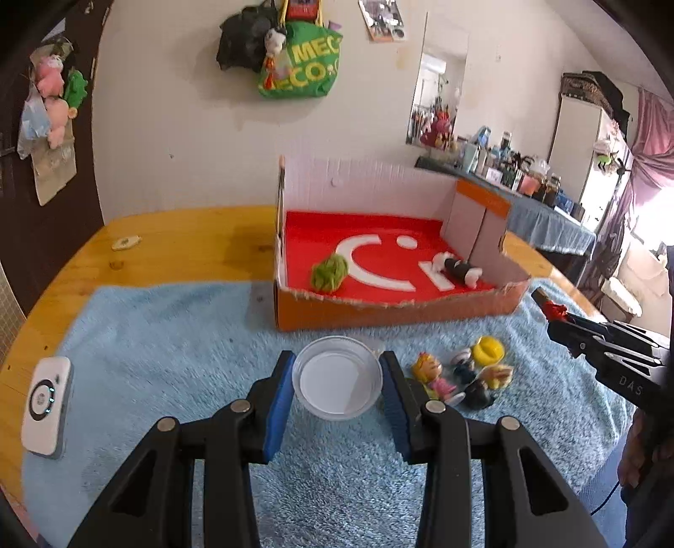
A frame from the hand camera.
Would the green fuzzy ball located at x=328, y=275 make it through a 0.76 inches-wide passage? Return a boolean.
false
what is distance between the yellow cap located at x=488, y=353 and the green fuzzy ball located at x=328, y=275
In inches, please. Roughly is fine. Don't use digits.
seven inches
